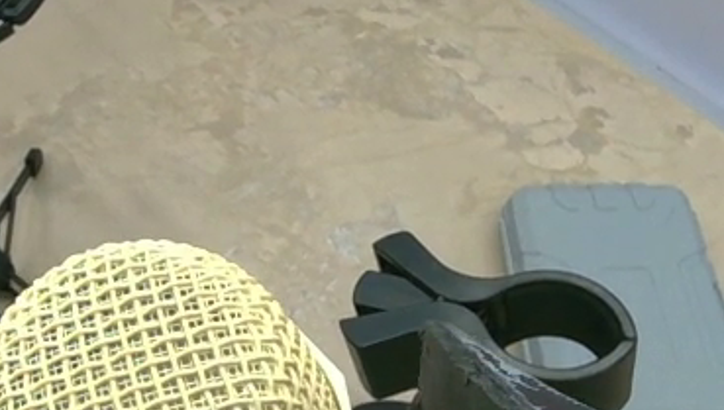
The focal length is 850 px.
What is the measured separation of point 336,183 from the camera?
24.32 inches

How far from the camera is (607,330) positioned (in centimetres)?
29.8

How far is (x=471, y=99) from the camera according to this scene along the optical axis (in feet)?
2.213

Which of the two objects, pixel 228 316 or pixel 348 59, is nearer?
pixel 228 316

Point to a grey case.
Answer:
(646, 316)

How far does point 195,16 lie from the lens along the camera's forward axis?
27.42 inches

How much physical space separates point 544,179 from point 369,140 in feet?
0.420

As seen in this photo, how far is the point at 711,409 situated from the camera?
0.499m

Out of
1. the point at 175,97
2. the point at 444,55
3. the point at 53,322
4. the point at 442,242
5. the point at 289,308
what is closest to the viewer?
the point at 53,322

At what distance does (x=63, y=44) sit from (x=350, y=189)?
10.41 inches

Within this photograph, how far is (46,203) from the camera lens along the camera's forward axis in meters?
0.581

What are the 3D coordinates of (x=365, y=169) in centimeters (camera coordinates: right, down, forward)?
(0.0, -2.5, 62.7)

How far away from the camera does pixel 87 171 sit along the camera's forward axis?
601mm

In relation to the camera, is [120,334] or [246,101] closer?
[120,334]

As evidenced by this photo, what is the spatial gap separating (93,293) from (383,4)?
65.3cm

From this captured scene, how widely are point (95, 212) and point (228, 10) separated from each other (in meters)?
0.220

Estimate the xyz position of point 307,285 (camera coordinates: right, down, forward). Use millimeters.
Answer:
(-39, 54, 569)

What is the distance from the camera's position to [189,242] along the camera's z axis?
0.577 meters
